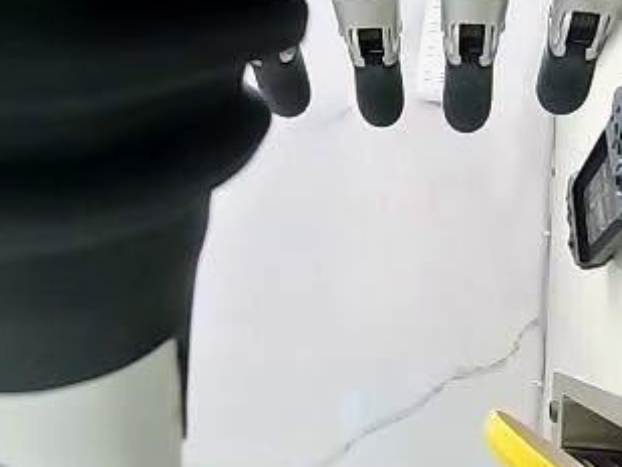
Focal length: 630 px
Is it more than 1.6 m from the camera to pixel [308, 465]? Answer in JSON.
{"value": false}
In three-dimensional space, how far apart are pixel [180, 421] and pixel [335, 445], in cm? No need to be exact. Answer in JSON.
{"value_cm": 81}
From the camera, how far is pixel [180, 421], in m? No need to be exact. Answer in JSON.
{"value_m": 0.09}
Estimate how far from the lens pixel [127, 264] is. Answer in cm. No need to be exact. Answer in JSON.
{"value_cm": 7}
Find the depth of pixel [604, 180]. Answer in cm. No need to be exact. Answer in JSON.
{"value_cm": 44}
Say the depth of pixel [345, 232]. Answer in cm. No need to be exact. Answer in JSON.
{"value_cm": 89}
